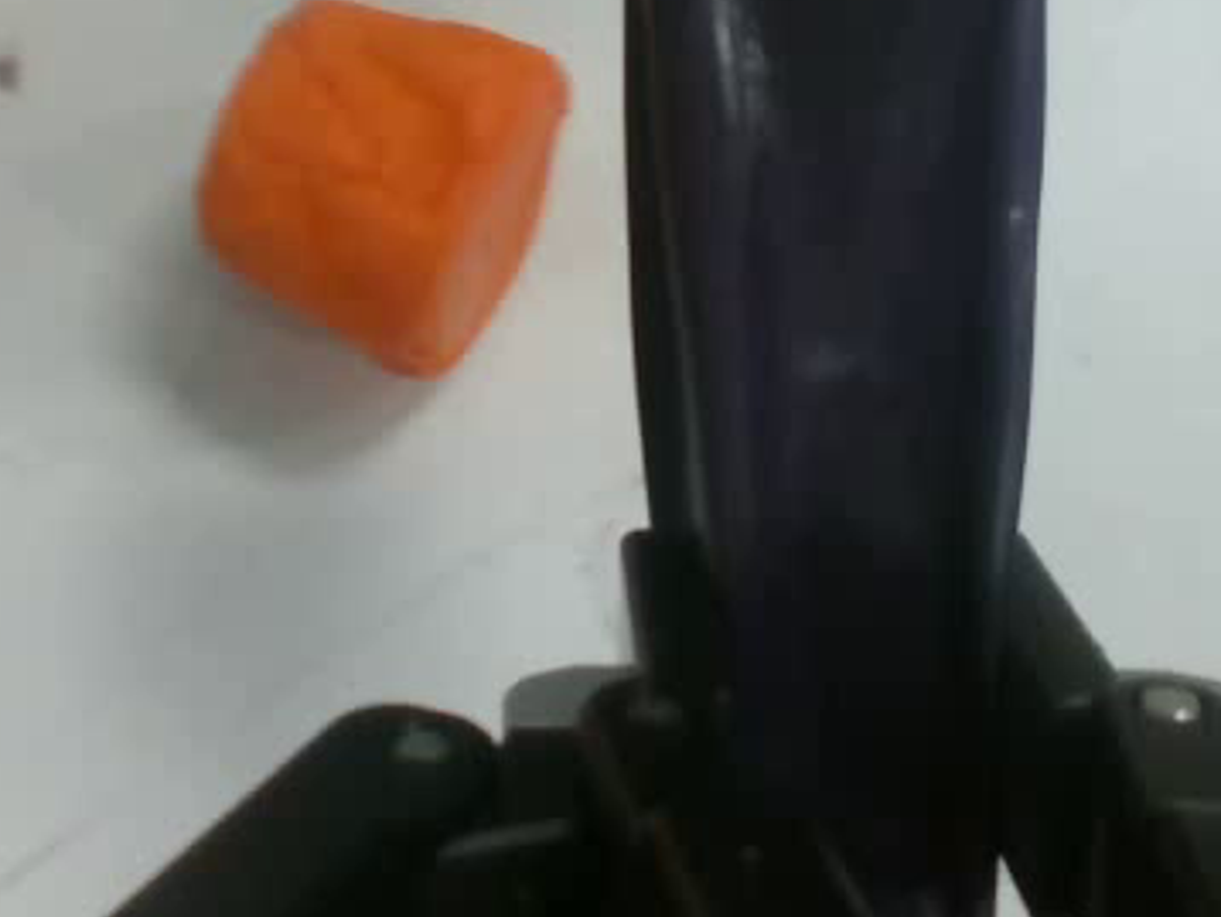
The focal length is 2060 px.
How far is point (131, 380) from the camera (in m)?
0.377
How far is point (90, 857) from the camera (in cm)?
35.7
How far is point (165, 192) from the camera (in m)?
0.386
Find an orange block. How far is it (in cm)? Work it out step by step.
Pixel: (380, 151)
Edge pixels: (313, 319), (443, 26)
Size in the image = √((443 − 313)² + (319 − 26)²) = 321 px
Physical size ≈ 5.2 cm
Distance from the camera = focal length × physical size ÷ size in the image = 2060 × 5.2 ÷ 321 = 33.4 cm
